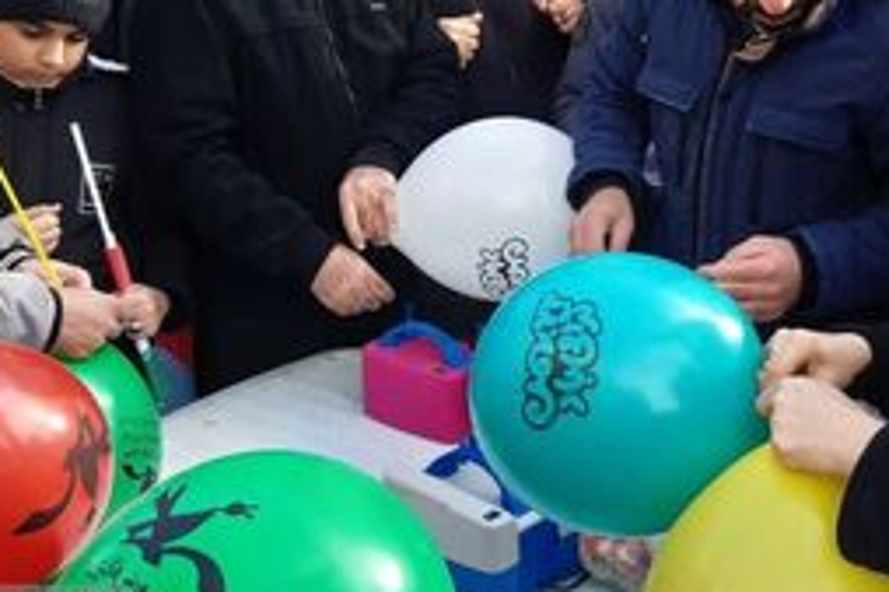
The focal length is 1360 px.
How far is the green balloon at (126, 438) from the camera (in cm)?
197.9
